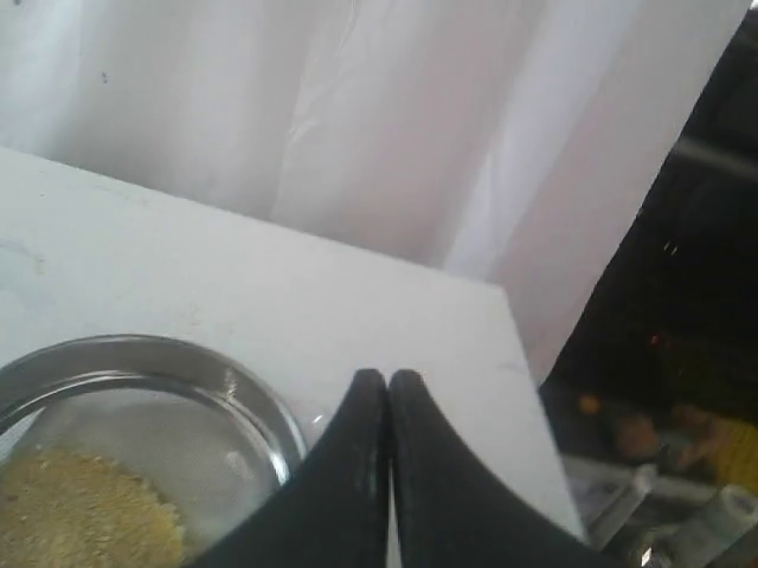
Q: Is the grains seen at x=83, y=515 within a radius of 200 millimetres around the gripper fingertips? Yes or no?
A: No
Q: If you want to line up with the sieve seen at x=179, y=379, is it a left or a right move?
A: left
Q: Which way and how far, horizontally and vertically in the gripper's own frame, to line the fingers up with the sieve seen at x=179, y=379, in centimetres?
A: 14.6 to the left, 16.1 down
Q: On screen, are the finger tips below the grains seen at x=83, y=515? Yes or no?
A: No
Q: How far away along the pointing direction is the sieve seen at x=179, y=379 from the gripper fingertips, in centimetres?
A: 27.9
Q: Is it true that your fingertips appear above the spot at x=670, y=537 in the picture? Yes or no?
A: Yes
